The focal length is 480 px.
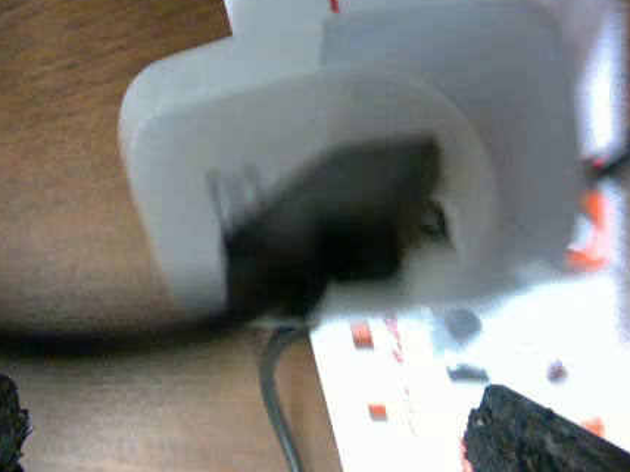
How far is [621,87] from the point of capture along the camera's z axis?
110 millimetres

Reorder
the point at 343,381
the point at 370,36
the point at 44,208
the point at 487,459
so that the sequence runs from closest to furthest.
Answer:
the point at 370,36 → the point at 487,459 → the point at 343,381 → the point at 44,208

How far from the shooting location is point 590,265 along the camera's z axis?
0.103 metres

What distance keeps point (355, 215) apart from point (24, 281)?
158 mm

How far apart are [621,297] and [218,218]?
0.344 ft

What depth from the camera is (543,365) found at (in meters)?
0.111

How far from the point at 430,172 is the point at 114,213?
119 millimetres

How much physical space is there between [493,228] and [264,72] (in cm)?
3.8

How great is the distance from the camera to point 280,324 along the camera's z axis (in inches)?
3.53

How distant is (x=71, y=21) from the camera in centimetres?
12.8

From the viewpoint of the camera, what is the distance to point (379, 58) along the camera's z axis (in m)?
0.063

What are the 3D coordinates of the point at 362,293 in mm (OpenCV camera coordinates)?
(8, 9, 80)

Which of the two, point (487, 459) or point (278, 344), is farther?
point (278, 344)

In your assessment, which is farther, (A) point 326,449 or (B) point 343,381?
(A) point 326,449

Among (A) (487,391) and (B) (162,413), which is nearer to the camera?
(A) (487,391)

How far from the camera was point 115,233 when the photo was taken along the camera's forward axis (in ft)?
0.505

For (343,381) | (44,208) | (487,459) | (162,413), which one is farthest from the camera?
(162,413)

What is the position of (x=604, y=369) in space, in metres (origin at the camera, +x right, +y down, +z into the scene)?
(0.061, 0.029, 0.111)

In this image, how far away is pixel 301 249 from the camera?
0.075 m

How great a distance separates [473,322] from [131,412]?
14.4cm

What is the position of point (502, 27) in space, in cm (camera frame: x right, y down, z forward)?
(2.3, -2.6, 6.3)

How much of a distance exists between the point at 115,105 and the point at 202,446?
0.133m

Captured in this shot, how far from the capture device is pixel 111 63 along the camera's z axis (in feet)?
0.429
